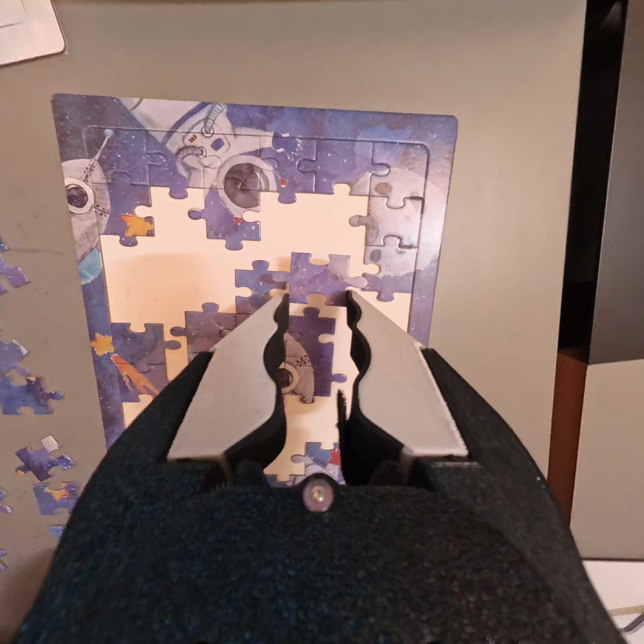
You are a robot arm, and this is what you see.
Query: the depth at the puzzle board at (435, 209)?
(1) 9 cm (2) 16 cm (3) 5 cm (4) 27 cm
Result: 2
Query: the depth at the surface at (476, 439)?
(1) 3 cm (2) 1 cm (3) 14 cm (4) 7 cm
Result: 4
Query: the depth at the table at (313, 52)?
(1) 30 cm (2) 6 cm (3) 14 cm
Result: 3
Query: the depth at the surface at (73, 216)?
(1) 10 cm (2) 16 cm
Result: 2
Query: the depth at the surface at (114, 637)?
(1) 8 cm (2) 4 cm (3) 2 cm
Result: 2
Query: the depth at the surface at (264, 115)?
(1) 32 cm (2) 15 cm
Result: 2
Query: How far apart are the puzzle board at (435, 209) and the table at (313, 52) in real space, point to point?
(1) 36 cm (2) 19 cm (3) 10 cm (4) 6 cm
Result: 3
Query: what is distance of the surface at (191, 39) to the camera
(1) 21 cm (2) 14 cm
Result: 2
